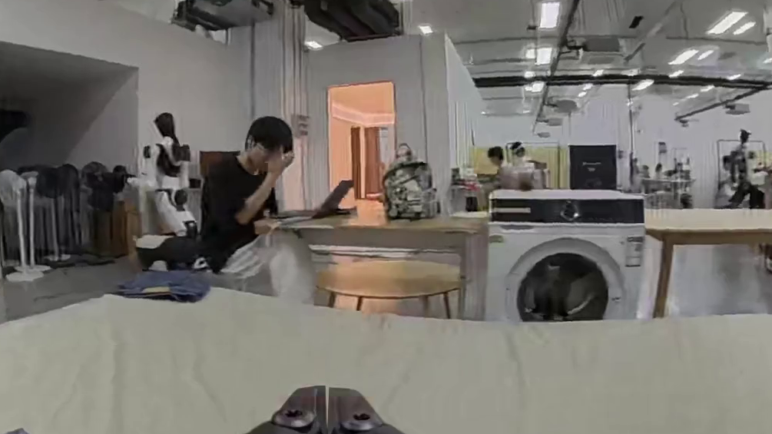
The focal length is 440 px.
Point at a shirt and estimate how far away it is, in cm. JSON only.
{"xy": [230, 185], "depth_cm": 198.4}
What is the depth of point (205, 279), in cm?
134.7
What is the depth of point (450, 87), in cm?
655.4
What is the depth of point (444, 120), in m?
6.361
